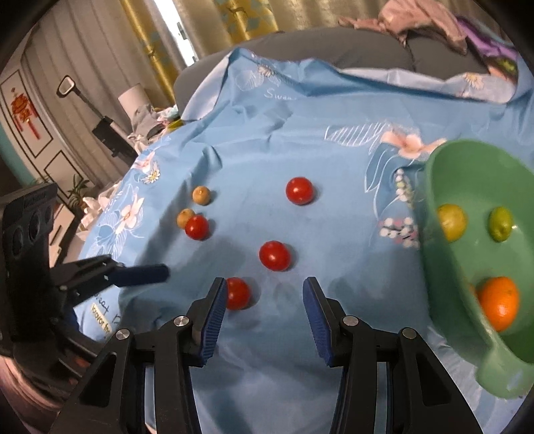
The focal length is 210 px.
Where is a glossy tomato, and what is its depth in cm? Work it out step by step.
Location: (275, 255)
Edge pixels: (264, 243), (285, 269)
Size in the image = √((285 - 264)² + (269 - 243)²) = 33 px
Physical size ≈ 2.8 cm
Distance = focal length · physical size / size in the image = 210 · 2.8 / 33 = 17.8 cm
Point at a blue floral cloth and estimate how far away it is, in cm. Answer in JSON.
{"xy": [362, 138], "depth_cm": 23.6}
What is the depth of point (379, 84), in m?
0.35
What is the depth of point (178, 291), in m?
0.20
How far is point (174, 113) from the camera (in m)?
0.62
